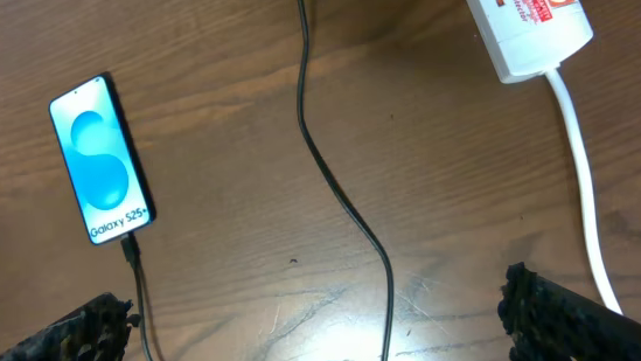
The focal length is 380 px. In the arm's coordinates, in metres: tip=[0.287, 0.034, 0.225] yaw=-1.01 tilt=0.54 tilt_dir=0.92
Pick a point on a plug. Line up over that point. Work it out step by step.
Plug: at (524, 2)
Where the gripper would land: (356, 240)
Gap right in the picture ≈ 0.125 m
Gap up in the picture ≈ 0.179 m
Picture right, in the arm's axes = (cos(yaw), sin(yaw)) = (cos(-1.01), sin(-1.01)) = (0.532, -0.847)
Picture up, in the arm's axes = (-sin(yaw), cos(yaw)) = (0.847, 0.532)
Move = gap right * picture right + gap up * picture up = 0.125 * (0.532, -0.847) + 0.179 * (0.847, 0.532) = (0.218, -0.011) m
Goal = tip + move = (0.287, 0.034) + (0.218, -0.011) = (0.505, 0.023) m
Length of the move = sqrt(0.218^2 + (-0.011)^2) = 0.218 m
Lined up to begin with (within 0.02 m)? 0.218 >= 0.02, so no
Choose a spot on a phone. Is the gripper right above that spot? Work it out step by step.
Phone: at (106, 174)
Where the gripper would land: (356, 240)
Gap right in the picture ≈ -0.238 m
Gap up in the picture ≈ 0.059 m
Picture right, in the arm's axes = (cos(yaw), sin(yaw)) = (cos(-1.01), sin(-1.01)) = (0.532, -0.847)
Picture up, in the arm's axes = (-sin(yaw), cos(yaw)) = (0.847, 0.532)
Move = gap right * picture right + gap up * picture up = -0.238 * (0.532, -0.847) + 0.059 * (0.847, 0.532) = (-0.077, 0.233) m
Goal = tip + move = (0.287, 0.034) + (-0.077, 0.233) = (0.210, 0.267) m
Length of the move = sqrt((-0.077)^2 + 0.233^2) = 0.245 m
Lined up (within 0.02 m)? 0.245 >= 0.02, so no
